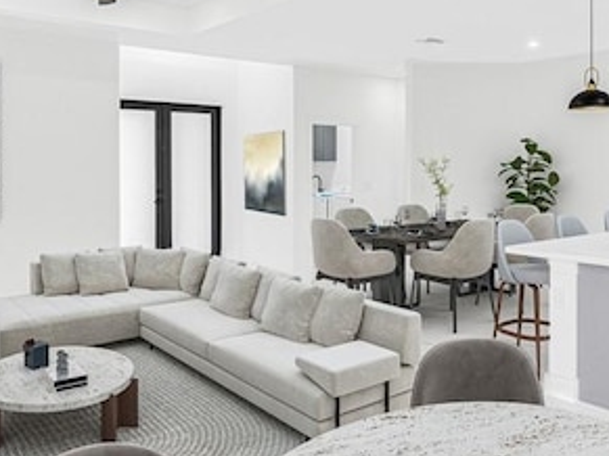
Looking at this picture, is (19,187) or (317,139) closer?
(19,187)

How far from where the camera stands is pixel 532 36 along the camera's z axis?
6.15m

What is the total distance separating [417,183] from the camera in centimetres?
777

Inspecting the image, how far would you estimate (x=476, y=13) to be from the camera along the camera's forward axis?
528cm

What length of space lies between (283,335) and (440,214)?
3.24 m

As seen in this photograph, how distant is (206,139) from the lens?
8.97 m

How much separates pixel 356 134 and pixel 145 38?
3245 millimetres

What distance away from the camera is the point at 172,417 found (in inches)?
149

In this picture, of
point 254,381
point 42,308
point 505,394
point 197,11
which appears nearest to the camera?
point 505,394

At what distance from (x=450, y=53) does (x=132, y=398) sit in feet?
17.1

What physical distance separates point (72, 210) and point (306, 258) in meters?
2.89

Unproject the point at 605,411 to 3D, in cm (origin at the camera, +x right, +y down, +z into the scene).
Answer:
(173, 104, 364)

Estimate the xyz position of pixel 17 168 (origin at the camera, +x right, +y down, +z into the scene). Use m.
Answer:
(-2.70, -0.59, 6.36)

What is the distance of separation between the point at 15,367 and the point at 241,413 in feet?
4.14

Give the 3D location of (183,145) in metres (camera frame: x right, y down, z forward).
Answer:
(-1.60, -1.13, 8.75)

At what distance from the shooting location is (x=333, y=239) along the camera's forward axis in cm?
585

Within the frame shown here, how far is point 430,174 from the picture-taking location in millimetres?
7667

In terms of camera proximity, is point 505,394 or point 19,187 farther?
point 19,187

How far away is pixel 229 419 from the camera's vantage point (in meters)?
3.71

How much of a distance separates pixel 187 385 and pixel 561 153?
17.0 feet

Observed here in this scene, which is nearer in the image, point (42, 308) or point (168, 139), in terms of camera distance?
point (42, 308)

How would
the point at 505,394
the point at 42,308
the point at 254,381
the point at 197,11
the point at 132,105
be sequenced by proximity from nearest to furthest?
the point at 505,394, the point at 254,381, the point at 42,308, the point at 197,11, the point at 132,105

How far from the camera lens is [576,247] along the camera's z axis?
401cm
